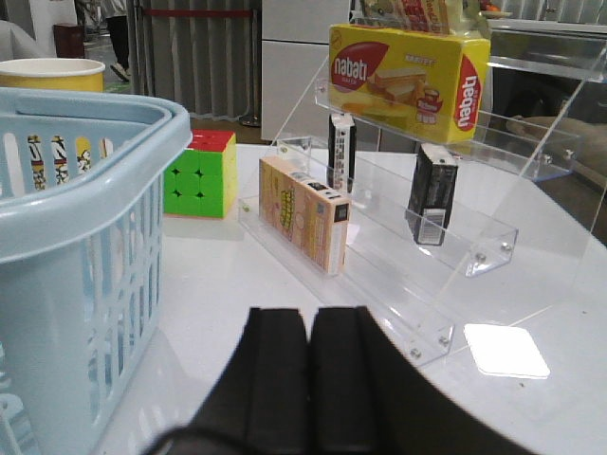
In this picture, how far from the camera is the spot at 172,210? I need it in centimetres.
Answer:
60.3 centimetres
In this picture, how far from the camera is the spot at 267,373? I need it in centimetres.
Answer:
8.5 centimetres
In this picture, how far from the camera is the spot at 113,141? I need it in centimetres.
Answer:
36.4 centimetres
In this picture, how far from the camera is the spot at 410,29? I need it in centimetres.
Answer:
49.6 centimetres
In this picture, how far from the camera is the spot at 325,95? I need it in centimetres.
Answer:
57.2 centimetres
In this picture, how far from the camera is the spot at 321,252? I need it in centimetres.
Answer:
48.1 centimetres
